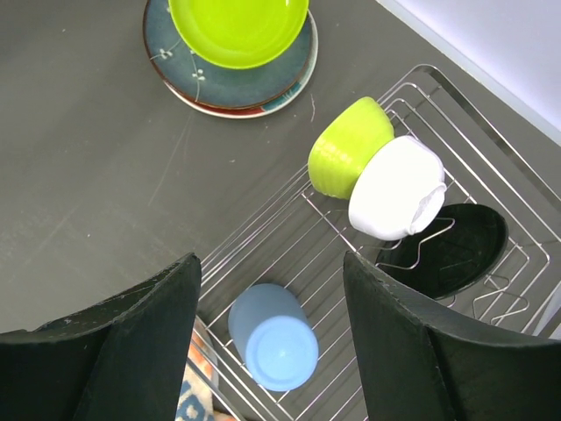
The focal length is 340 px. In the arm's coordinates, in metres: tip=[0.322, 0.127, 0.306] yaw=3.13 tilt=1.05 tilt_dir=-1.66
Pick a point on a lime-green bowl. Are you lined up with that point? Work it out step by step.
Lime-green bowl: pixel (350, 146)
Where the gripper would land if it went straight down: (240, 268)
Offset right in the image ≈ 0.092 m
Offset up in the image ≈ 0.112 m
Image right, in the arm's axes = (cos(yaw), sin(yaw)) = (cos(3.13), sin(3.13)) = (-1.000, 0.012)
Image up, in the arm's axes = (-sin(yaw), cos(yaw)) = (-0.012, -1.000)
Move = offset right × image right + offset up × image up = 0.092 × (-1.000, 0.012) + 0.112 × (-0.012, -1.000) = (-0.093, -0.111) m
Goal = tip + move = (0.322, 0.127) + (-0.093, -0.111) = (0.229, 0.016) m
Distance to move = √((-0.093)² + (-0.111)²) = 0.145 m
Lined up (within 0.02 m)? 0.145 ≥ 0.02, so no
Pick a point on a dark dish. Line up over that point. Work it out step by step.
Dark dish: pixel (451, 250)
Where the gripper would land if it went straight down: (240, 268)
Offset right in the image ≈ 0.223 m
Offset up in the image ≈ 0.020 m
Image right, in the arm's axes = (cos(yaw), sin(yaw)) = (cos(3.13), sin(3.13)) = (-1.000, 0.012)
Image up, in the arm's axes = (-sin(yaw), cos(yaw)) = (-0.012, -1.000)
Move = offset right × image right + offset up × image up = 0.223 × (-1.000, 0.012) + 0.020 × (-0.012, -1.000) = (-0.223, -0.017) m
Goal = tip + move = (0.322, 0.127) + (-0.223, -0.017) = (0.099, 0.110) m
Distance to move = √((-0.223)² + (-0.017)²) = 0.224 m
Lined up already (within 0.02 m)? 0.224 ≥ 0.02, so no
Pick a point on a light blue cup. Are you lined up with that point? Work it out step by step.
Light blue cup: pixel (273, 335)
Where the gripper would land if it went straight down: (240, 268)
Offset right in the image ≈ 0.021 m
Offset up in the image ≈ -0.055 m
Image right, in the arm's axes = (cos(yaw), sin(yaw)) = (cos(3.13), sin(3.13)) = (-1.000, 0.012)
Image up, in the arm's axes = (-sin(yaw), cos(yaw)) = (-0.012, -1.000)
Move = offset right × image right + offset up × image up = 0.021 × (-1.000, 0.012) + (-0.055) × (-0.012, -1.000) = (-0.020, 0.055) m
Goal = tip + move = (0.322, 0.127) + (-0.020, 0.055) = (0.302, 0.182) m
Distance to move = √((-0.020)² + 0.055²) = 0.059 m
Lined up (within 0.02 m)? 0.059 ≥ 0.02, so no
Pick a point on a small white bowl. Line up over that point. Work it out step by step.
Small white bowl: pixel (396, 186)
Where the gripper would land if it went straight down: (240, 268)
Offset right in the image ≈ 0.132 m
Offset up in the image ≈ 0.073 m
Image right, in the arm's axes = (cos(yaw), sin(yaw)) = (cos(3.13), sin(3.13)) = (-1.000, 0.012)
Image up, in the arm's axes = (-sin(yaw), cos(yaw)) = (-0.012, -1.000)
Move = offset right × image right + offset up × image up = 0.132 × (-1.000, 0.012) + 0.073 × (-0.012, -1.000) = (-0.133, -0.071) m
Goal = tip + move = (0.322, 0.127) + (-0.133, -0.071) = (0.189, 0.056) m
Distance to move = √((-0.133)² + (-0.071)²) = 0.151 m
Lined up already (within 0.02 m)? 0.151 ≥ 0.02, so no
